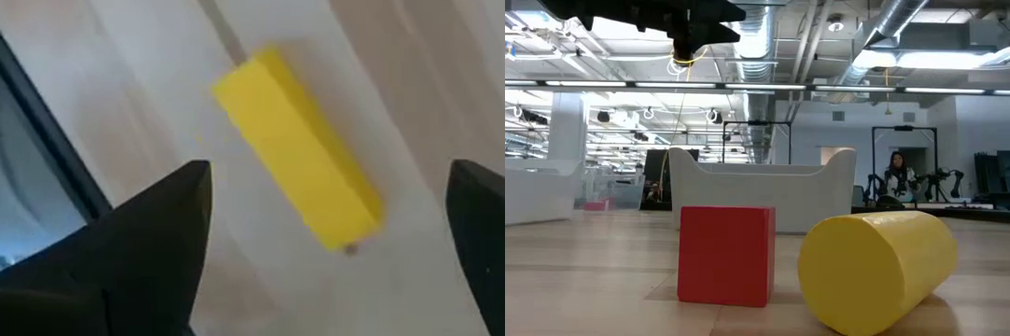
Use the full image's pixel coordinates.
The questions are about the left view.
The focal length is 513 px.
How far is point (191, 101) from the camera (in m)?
0.201
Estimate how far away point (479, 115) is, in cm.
16.4
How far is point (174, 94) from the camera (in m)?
0.203
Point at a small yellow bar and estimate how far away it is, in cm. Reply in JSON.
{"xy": [297, 171], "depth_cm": 17.6}
